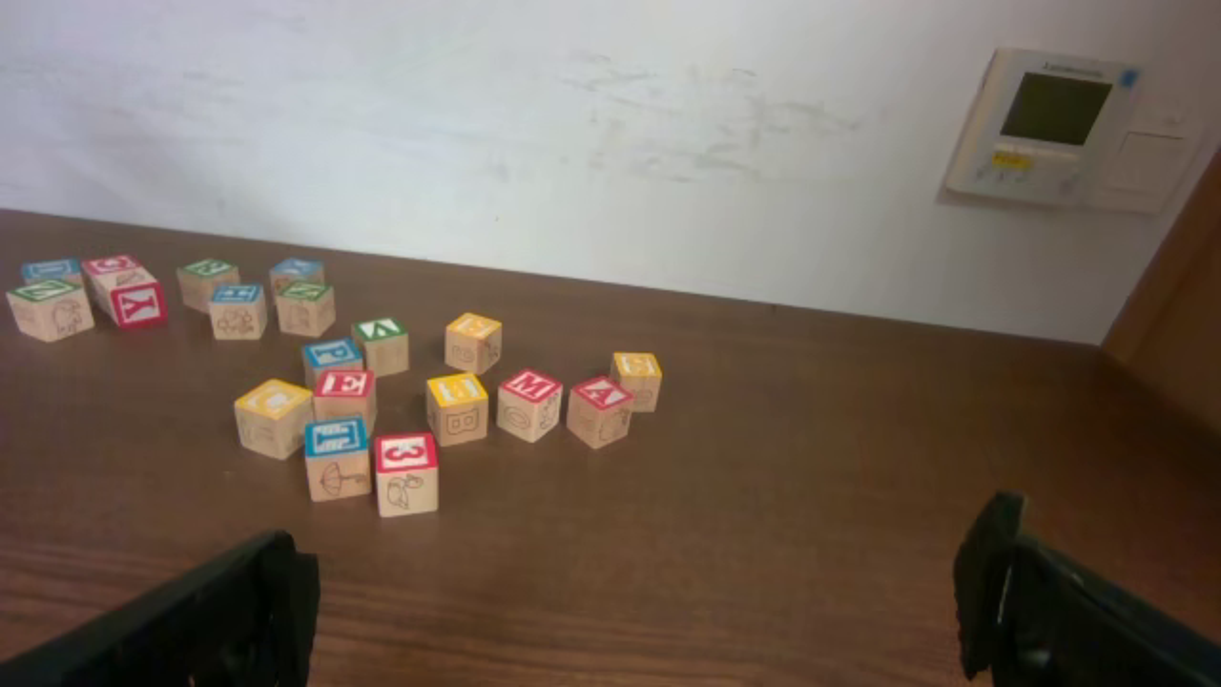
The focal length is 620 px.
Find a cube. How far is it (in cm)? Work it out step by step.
Position in the image: (409, 470)
Opposite edges: (405, 436), (409, 514)
Size in pixels = √((409 - 405)² + (514 - 436)²) = 78 px
True size ≈ 4.1 cm
Depth = focal length · true size / size in pixels = 620 · 4.1 / 78 = 32.6 cm
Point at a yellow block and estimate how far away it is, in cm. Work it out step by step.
Position in the image: (455, 390)
Opposite edges: (431, 394), (480, 385)
Size in pixels = √((480 - 431)² + (394 - 385)²) = 50 px
True size ≈ 3.0 cm
Depth = focal length · true size / size in pixels = 620 · 3.0 / 50 = 37.2 cm
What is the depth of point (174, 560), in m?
0.284
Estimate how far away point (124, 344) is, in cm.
42.5
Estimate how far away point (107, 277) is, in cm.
43.7
